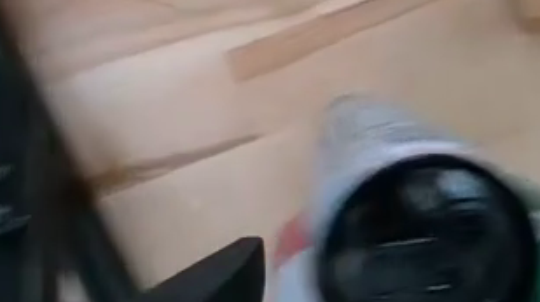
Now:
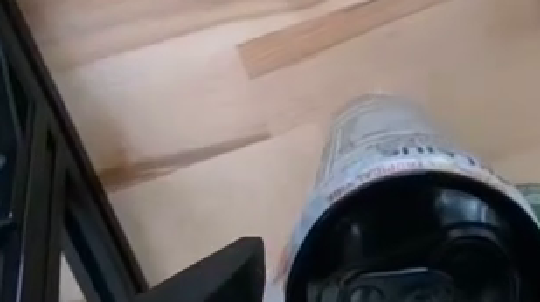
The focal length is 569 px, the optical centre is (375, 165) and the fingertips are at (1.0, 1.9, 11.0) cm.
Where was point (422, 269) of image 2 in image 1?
[430, 239]
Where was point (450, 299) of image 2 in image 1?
[453, 264]
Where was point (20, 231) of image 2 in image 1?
[24, 234]
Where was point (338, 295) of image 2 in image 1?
[355, 264]
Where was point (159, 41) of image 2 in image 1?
[150, 49]
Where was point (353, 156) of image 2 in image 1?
[360, 145]
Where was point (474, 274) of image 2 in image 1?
[474, 242]
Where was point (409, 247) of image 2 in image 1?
[418, 219]
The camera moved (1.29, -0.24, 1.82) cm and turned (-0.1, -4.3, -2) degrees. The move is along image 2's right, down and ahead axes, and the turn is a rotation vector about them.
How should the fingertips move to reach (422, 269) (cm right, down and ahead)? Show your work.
Same point in image 1: (430, 239)
Lens distortion: small
With the camera's turn undone = (430, 239) rotated by (0.1, 4.3, 2) degrees = (471, 241)
Parallax in x = 471 - 422 = 49 px
Pixels from centre = 471 - 375 = 96 px
Depth = (focal length * move right - pixels from centre * move ahead) / parallax = (569 * 1.29 - 96 * 1.82) / 49 = (734.01 - 174.72) / 49 = 559.29 / 49 = 11.4 cm
Right of the camera = (x - centre x) * depth / focal length = (422 - 375) * 11.4 / 569 = 0.9 cm
Down from the camera = (y - centre y) * depth / focal length = (269 - 165) * 11.4 / 569 = 2.1 cm
From the fingertips = (right, down, depth) - fingertips = (0.9, 2.1, 11.4) - (1.0, 1.9, 11.0) = (-0.1, 0.2, 0.4) cm
Would closing now pinch that exact spot? yes
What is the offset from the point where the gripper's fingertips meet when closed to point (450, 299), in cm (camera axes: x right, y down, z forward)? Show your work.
Same point in image 1: (453, 264)
Lens distortion: small
With the camera's turn undone = (453, 264) rotated by (0.1, 4.3, 2) degrees = (493, 268)
Parallax in x = 493 - 450 = 43 px
Pixels from centre = 493 - 375 = 118 px
Depth = (focal length * move right - pixels from centre * move ahead) / parallax = (569 * 1.29 - 118 * 1.82) / 43 = (734.01 - 214.76) / 43 = 519.25 / 43 = 12.1 cm
Right of the camera = (x - centre x) * depth / focal length = (450 - 375) * 12.1 / 569 = 1.6 cm
Down from the camera = (y - centre y) * depth / focal length = (299 - 165) * 12.1 / 569 = 2.8 cm
From the fingertips = (right, down, depth) - fingertips = (1.6, 2.8, 12.1) - (1.0, 1.9, 11.0) = (0.6, 0.9, 1.1) cm
Would closing now pinch that exact spot? maybe
